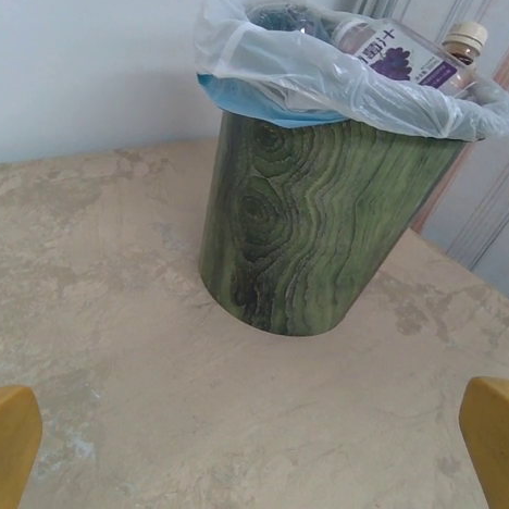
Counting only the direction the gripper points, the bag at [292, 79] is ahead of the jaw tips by 218 millimeters.
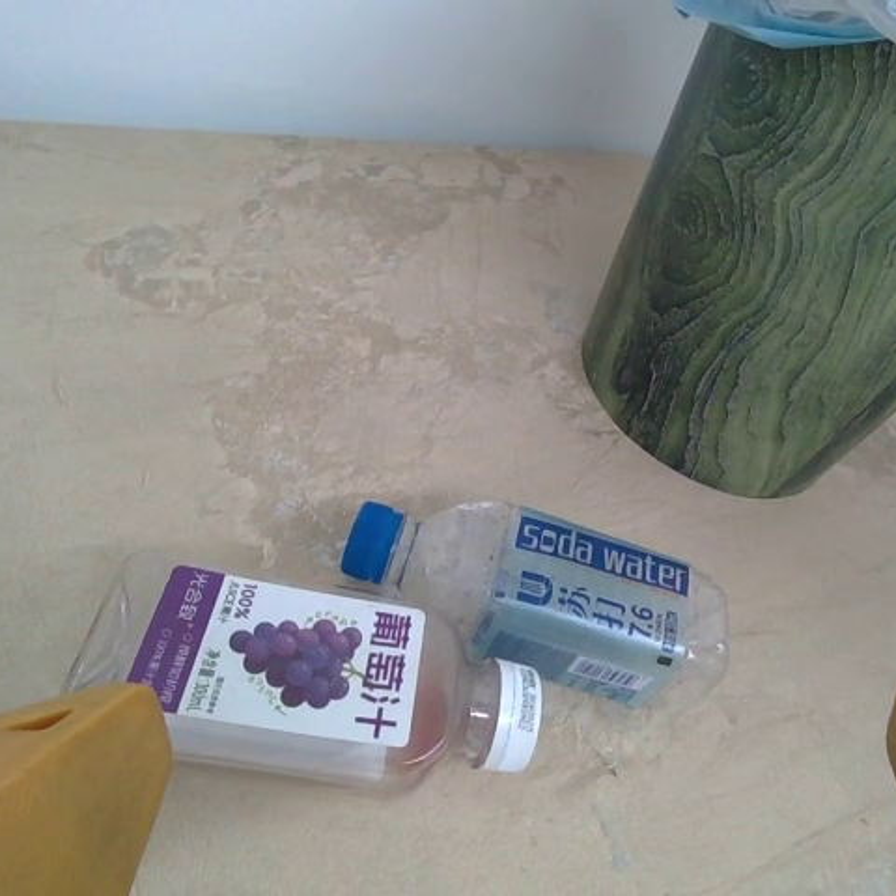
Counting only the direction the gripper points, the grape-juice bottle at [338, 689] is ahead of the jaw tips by 117 millimeters.
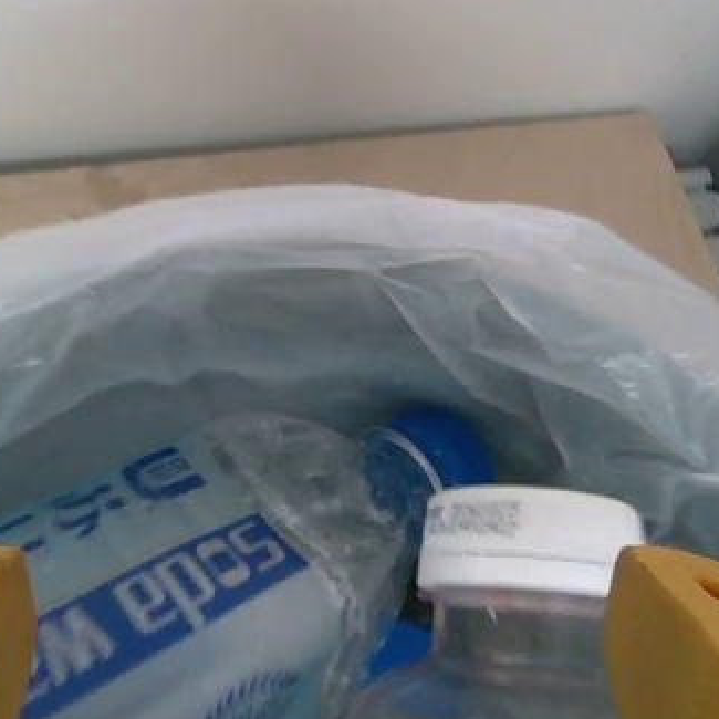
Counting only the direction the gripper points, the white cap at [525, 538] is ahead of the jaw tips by 43 millimeters.
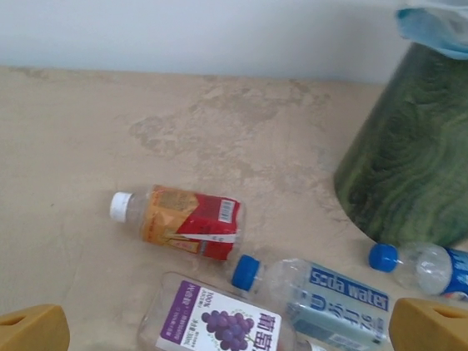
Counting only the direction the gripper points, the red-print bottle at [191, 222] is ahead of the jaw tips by 196 millimeters.
